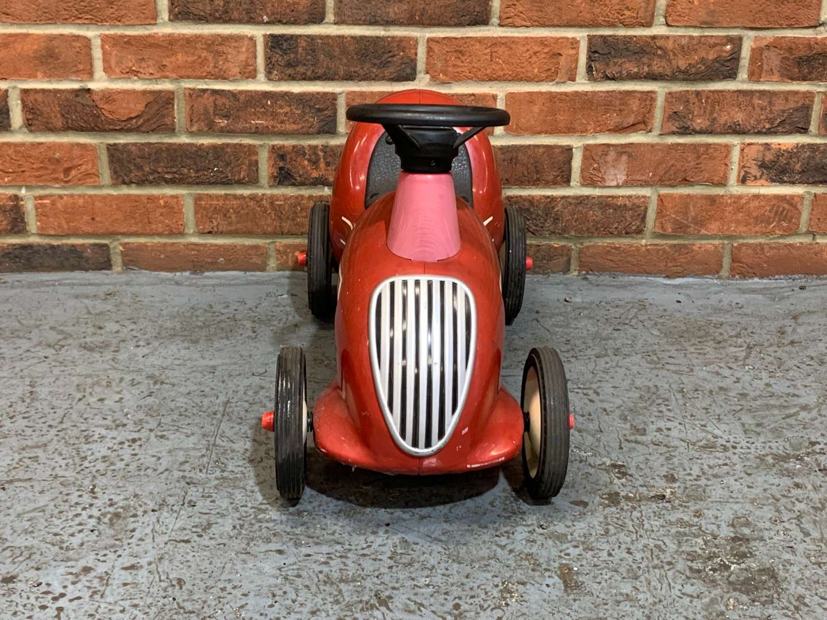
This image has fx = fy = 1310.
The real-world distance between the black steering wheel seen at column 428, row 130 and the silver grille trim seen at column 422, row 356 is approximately 24.3 cm.
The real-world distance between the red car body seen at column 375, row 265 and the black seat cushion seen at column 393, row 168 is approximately 36.7 cm.
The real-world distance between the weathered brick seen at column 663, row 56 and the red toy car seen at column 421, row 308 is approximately 79.7 cm.
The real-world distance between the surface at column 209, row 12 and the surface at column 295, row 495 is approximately 83.4 cm.
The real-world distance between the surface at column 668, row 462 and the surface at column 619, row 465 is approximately 5.8 cm.
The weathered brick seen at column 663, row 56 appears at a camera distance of 199.7 cm.
